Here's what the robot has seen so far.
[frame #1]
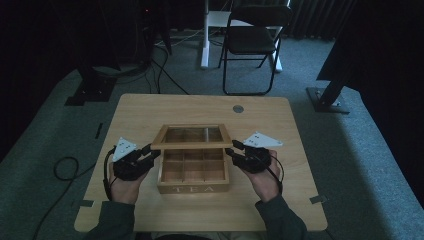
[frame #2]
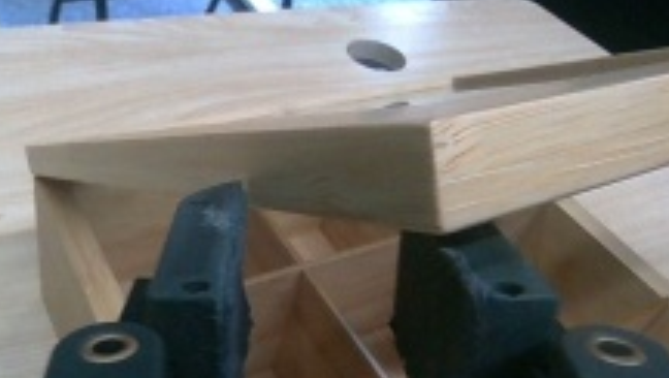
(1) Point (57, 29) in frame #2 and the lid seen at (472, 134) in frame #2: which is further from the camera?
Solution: Point (57, 29) in frame #2.
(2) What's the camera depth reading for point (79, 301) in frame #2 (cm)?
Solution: 23.2 centimetres.
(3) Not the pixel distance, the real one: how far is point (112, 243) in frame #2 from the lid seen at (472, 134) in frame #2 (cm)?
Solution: 23.2 centimetres.
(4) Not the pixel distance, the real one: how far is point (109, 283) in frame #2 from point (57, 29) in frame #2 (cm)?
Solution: 32.5 centimetres.
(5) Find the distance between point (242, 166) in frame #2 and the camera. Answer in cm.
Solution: 12.4 centimetres.
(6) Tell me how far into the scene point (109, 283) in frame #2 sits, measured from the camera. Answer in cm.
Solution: 22.3 centimetres.
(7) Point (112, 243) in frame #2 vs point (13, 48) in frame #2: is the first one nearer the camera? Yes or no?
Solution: Yes.
